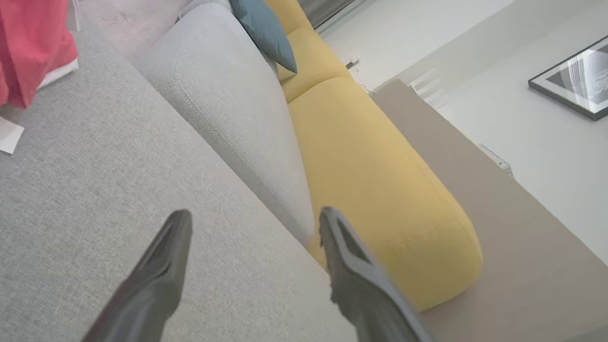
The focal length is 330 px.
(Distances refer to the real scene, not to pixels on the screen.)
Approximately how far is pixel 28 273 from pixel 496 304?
1011 mm

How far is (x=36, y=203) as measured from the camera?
17.4 centimetres

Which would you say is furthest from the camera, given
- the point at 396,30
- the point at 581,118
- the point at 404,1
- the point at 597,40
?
the point at 404,1

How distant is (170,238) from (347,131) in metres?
1.195

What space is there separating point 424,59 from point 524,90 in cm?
51.1

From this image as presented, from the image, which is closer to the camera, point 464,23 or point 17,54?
point 17,54

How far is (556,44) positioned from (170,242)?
2378mm

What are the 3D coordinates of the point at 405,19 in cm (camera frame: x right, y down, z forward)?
(71.0, -107.9, 252.9)

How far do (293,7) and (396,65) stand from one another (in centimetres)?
113.8

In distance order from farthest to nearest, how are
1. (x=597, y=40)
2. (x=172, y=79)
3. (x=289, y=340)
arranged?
(x=597, y=40)
(x=172, y=79)
(x=289, y=340)

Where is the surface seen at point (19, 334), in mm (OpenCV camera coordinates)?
(-138, 80, 134)

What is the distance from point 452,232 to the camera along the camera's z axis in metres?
0.817

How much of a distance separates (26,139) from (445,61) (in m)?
2.144

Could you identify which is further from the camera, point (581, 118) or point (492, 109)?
point (492, 109)

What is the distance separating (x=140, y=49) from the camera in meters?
1.298

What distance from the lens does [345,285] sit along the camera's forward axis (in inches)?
3.22

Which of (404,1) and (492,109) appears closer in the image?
(492,109)

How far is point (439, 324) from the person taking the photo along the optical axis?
91.0cm

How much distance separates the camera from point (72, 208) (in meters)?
0.195

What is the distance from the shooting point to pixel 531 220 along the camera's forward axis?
100.8 centimetres

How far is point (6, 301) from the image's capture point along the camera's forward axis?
136 millimetres

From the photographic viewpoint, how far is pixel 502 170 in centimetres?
117.8

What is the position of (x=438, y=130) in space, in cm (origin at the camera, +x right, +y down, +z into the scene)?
(55.6, -16.9, 149.0)
